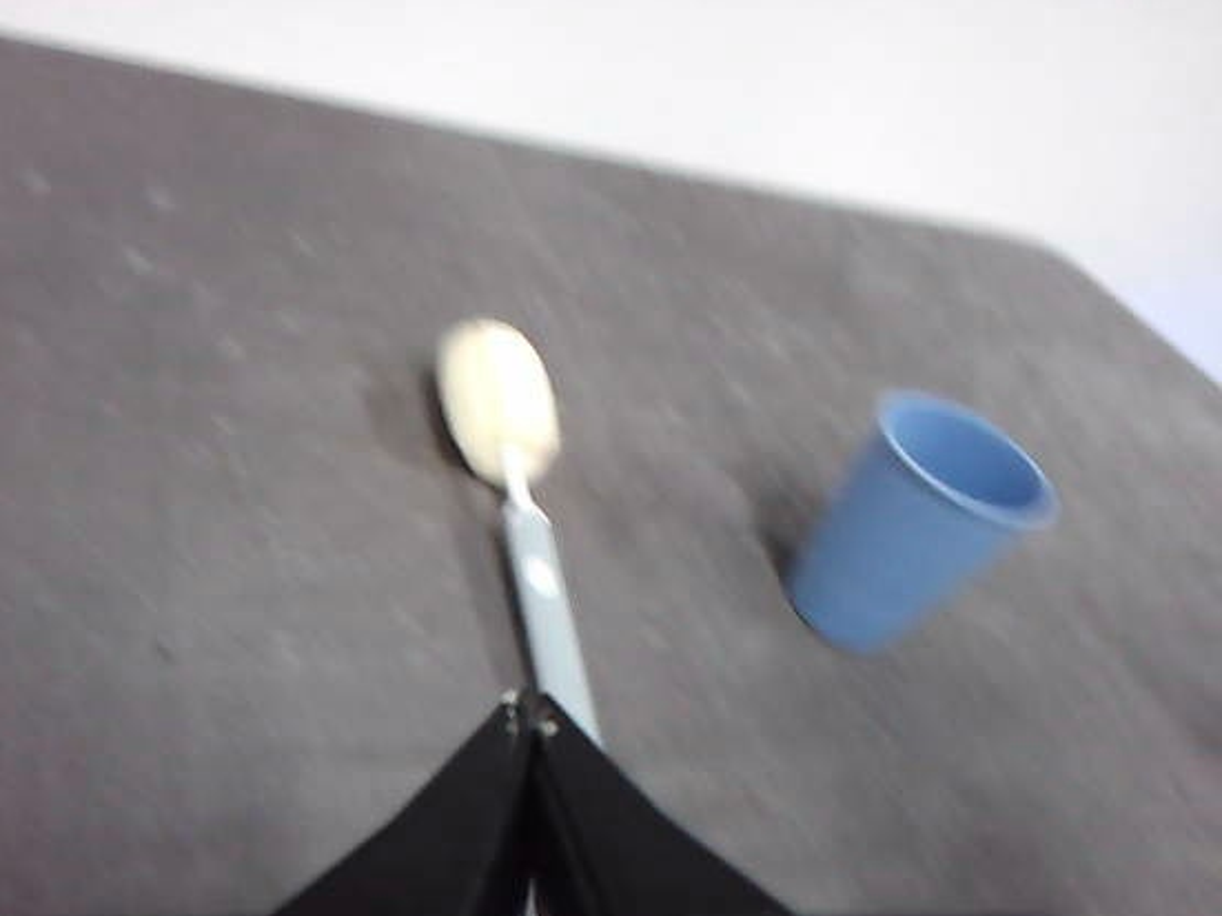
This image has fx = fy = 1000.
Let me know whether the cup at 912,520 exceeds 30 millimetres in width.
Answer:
Yes.
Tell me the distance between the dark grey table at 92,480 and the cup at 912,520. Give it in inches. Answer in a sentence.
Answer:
The distance from the dark grey table at 92,480 to the cup at 912,520 is 13.4 inches.
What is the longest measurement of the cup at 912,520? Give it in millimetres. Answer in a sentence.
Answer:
Along its longest axis, the cup at 912,520 measures 124 millimetres.
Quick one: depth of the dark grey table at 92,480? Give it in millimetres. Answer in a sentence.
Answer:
From the viewpoint of this photo, the dark grey table at 92,480 is 406 millimetres away.
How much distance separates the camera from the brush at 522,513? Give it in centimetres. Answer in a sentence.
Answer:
Measured from the camera, the brush at 522,513 is 45.3 centimetres away.
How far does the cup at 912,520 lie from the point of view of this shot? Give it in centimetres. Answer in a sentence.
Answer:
The distance from the camera to the cup at 912,520 is 43.3 centimetres.
